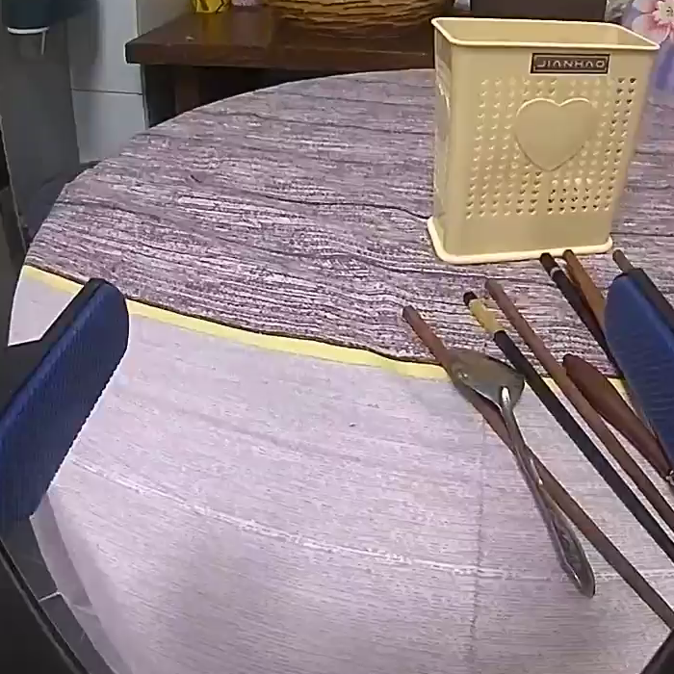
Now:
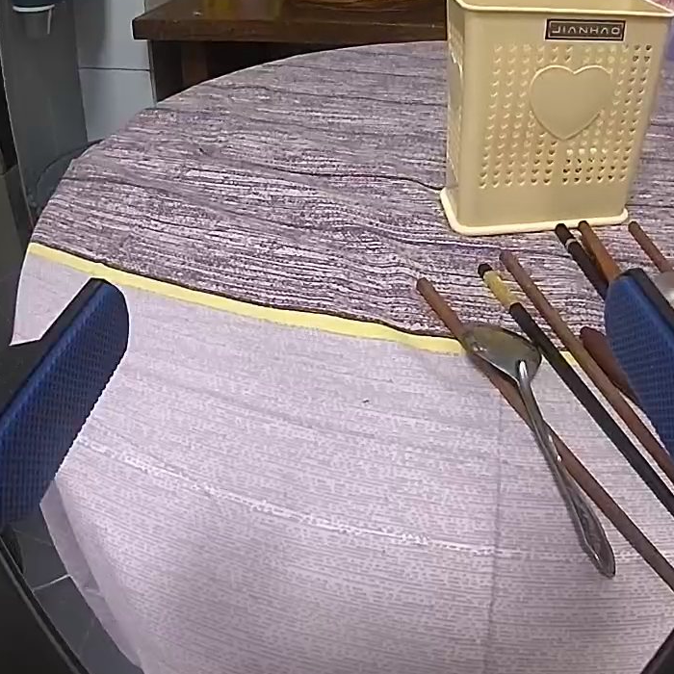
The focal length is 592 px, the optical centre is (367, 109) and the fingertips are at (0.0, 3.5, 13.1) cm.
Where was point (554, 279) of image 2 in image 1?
[538, 307]
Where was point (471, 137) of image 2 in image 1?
[457, 168]
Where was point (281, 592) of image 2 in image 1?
[269, 608]
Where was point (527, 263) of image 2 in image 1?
[511, 291]
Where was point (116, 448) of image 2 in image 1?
[108, 467]
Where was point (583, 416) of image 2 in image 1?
[565, 440]
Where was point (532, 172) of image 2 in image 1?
[518, 202]
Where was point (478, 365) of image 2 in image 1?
[462, 391]
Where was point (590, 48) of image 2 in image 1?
[575, 81]
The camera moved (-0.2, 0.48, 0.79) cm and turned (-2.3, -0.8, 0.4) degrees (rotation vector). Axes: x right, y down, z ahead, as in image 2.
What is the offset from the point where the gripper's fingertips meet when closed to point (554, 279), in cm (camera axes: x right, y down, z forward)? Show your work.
Same point in image 1: (538, 307)
Lens distortion: too large to triangulate
Depth by eye ≈ 33.6 cm
Right of the camera ≈ 11.3 cm
Down from the camera ≈ 10.3 cm
Offset = (right, down, depth) - fingertips = (11.3, 10.3, 33.6) - (0.0, 3.5, 13.1) = (11.3, 6.8, 20.5) cm
Would the fingertips close on that exact spot? no
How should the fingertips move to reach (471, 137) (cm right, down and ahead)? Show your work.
Same point in image 1: (457, 168)
Lens distortion: small
Without the rotation = (457, 168) rotated by (2.3, 0.8, -0.4) degrees = (466, 144)
Parallax in y = 144 - 137 = 7 px, too small to triangulate
Depth by eye ≈ 36.1 cm
Right of the camera = (x - centre x) * depth / focal length = (471 - 367) * 36.1 / 592 = 6.3 cm
Down from the camera = (y - centre y) * depth / focal length = (137 - 109) * 36.1 / 592 = 1.7 cm
Offset = (right, down, depth) - fingertips = (6.3, 1.7, 36.1) - (0.0, 3.5, 13.1) = (6.3, -1.8, 23.0) cm
Would the fingertips close on that exact spot? no
